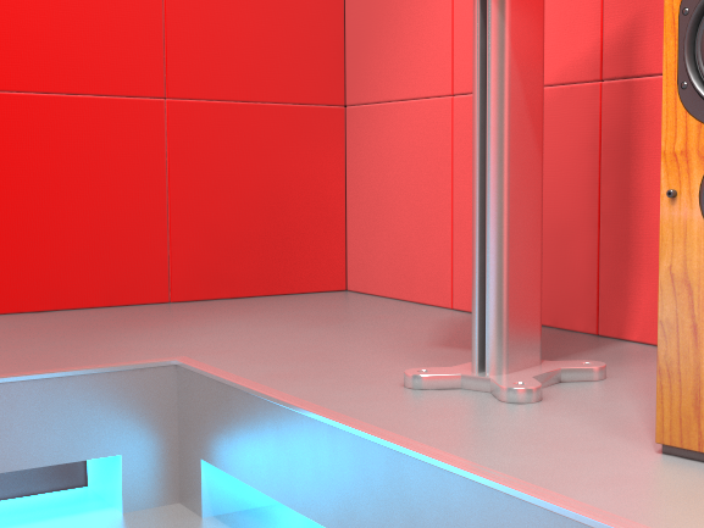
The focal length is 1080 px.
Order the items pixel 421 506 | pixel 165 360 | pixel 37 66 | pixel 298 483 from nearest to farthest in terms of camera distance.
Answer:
pixel 421 506, pixel 298 483, pixel 165 360, pixel 37 66

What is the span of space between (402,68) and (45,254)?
952mm

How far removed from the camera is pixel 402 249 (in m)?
2.72

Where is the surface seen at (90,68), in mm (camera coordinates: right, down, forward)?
(-603, -454, 2589)

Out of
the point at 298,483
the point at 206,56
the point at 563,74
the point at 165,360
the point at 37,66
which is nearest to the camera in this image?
the point at 298,483

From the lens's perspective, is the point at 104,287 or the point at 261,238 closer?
the point at 104,287

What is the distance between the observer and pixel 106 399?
183 centimetres

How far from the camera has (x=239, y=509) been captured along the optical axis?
1857 mm

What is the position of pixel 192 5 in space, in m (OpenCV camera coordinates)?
(-0.39, -0.63, 2.70)

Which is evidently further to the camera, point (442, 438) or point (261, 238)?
point (261, 238)

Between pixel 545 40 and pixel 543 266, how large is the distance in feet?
1.53

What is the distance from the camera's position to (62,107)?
101 inches

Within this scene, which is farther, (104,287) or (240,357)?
(104,287)

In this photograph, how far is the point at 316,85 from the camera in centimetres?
288

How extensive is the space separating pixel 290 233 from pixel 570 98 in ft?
3.20

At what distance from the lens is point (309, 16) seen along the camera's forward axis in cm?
286

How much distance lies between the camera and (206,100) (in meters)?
2.74

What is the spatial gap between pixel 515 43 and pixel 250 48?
1331 mm

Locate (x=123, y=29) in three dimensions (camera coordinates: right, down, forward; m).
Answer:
(-0.53, -0.55, 2.62)

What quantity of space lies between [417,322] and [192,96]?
0.85 meters

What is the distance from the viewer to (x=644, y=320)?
1.99 m

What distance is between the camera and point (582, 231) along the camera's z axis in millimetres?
2134

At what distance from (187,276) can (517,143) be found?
4.40ft
